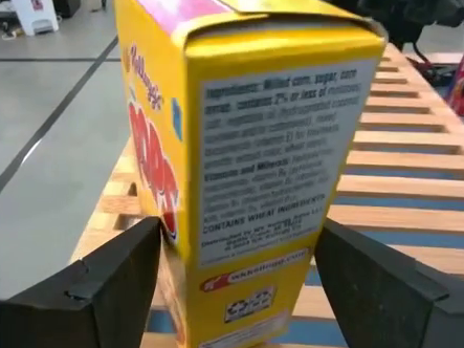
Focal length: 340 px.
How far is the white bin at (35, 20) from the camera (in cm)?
313.8
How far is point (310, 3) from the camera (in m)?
0.070
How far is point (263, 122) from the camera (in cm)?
6.7
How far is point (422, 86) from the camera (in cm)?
30.6
